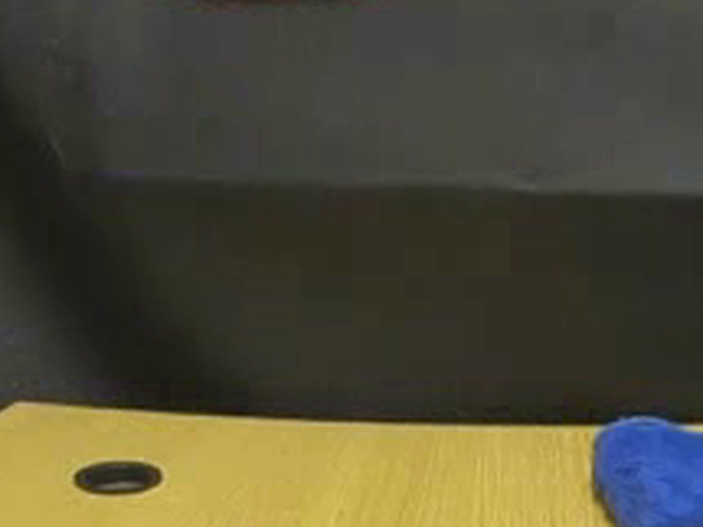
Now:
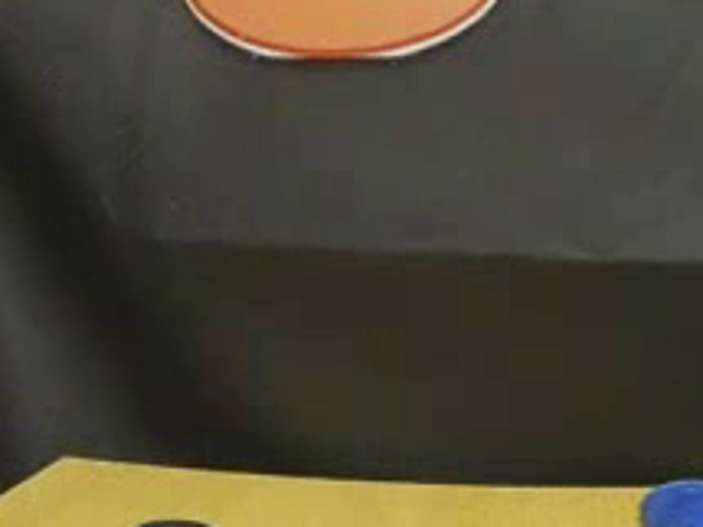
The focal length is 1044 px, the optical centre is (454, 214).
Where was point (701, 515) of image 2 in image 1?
[650, 453]
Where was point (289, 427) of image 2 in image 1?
[234, 362]
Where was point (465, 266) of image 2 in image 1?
[414, 202]
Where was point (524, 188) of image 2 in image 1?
[472, 121]
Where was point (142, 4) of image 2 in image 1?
out of view
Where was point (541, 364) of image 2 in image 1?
[491, 301]
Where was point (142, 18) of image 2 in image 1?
out of view
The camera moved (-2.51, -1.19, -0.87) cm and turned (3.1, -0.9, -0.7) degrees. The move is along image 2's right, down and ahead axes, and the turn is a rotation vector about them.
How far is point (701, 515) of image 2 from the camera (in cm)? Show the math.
Match in image 1: (650, 453)
Lens distortion: too large to triangulate
Estimated depth ≈ 56.8 cm
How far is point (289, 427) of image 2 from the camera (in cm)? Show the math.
Match in image 1: (234, 362)
Lens distortion: too large to triangulate
Estimated depth ≈ 74.8 cm
